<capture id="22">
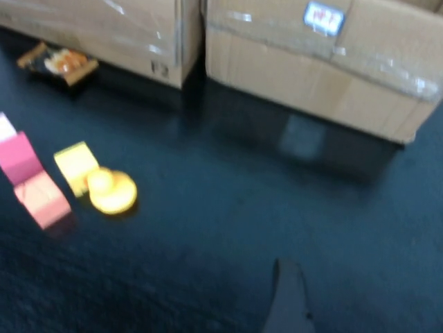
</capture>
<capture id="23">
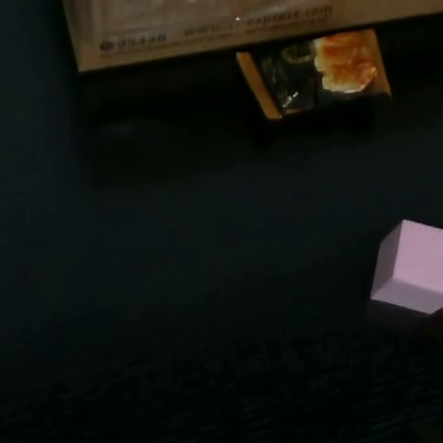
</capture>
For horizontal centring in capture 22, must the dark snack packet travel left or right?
right
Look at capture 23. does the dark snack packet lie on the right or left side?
right
